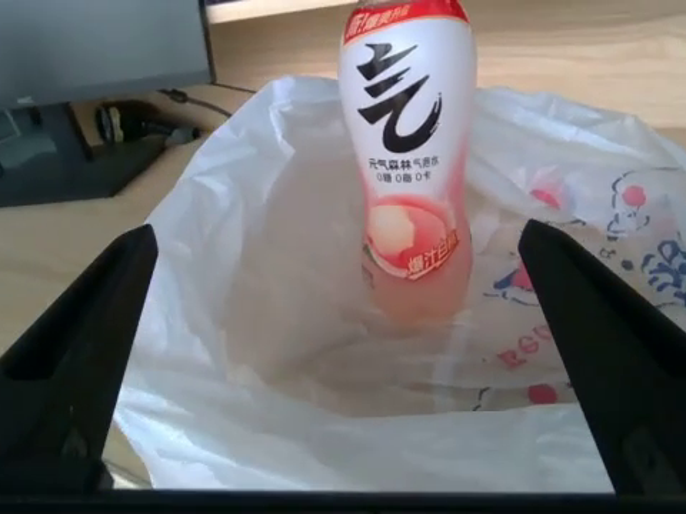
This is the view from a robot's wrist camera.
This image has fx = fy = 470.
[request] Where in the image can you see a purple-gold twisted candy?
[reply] No purple-gold twisted candy in view, so I can't say.
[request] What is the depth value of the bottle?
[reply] ~231 mm
